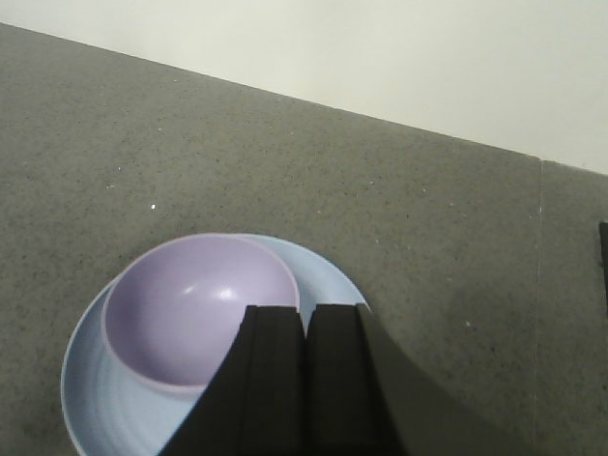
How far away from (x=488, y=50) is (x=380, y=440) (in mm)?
565

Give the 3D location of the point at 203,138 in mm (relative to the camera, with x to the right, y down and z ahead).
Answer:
(-125, -111, 593)

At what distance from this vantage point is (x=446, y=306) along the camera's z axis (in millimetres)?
427

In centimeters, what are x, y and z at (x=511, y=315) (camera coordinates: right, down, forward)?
(18.3, 7.7, 42.7)

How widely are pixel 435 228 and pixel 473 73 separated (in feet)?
0.685

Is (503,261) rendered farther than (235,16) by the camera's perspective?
No

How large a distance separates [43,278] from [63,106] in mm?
299

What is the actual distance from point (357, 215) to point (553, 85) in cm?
27.6

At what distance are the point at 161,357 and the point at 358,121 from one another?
0.416 m

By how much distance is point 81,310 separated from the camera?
0.401 meters

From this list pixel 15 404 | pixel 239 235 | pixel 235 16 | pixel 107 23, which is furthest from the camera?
pixel 107 23

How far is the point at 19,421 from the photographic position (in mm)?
332

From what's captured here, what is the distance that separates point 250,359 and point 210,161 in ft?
1.606

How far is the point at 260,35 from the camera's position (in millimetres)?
643

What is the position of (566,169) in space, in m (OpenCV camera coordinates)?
(0.325, -0.073, 0.595)

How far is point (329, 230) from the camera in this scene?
19.16 inches

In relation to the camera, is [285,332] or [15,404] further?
[15,404]

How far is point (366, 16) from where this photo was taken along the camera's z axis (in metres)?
0.574

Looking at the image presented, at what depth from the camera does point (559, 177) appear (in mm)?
582

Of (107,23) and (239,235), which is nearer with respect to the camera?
(239,235)

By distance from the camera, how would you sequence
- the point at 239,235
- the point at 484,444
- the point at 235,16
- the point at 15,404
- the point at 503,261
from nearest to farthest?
the point at 484,444, the point at 15,404, the point at 239,235, the point at 503,261, the point at 235,16

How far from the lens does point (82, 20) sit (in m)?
0.740

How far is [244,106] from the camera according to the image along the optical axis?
0.655 m
